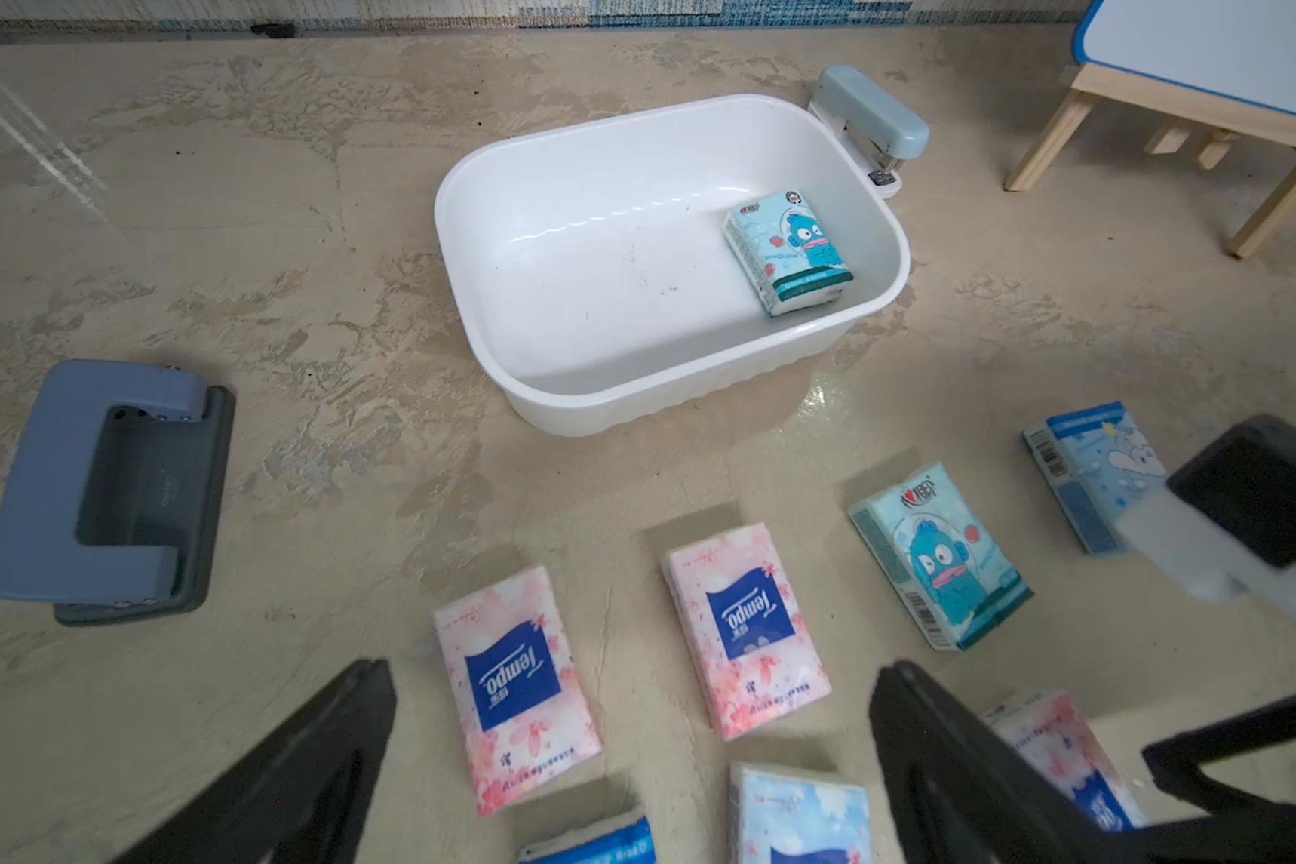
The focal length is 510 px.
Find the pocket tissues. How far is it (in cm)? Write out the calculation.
Pixel: (746, 629)
Endpoints: (690, 649), (797, 606)
Size in the image = √((797 - 690)² + (649 - 606)²) = 115 px
Real size ≈ 5.1 cm
Distance = focal length × real size / size in the image = 510 × 5.1 / 115 = 22.6 cm
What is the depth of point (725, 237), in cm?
34.9
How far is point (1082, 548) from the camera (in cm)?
28.3
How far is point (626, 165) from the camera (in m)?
0.32
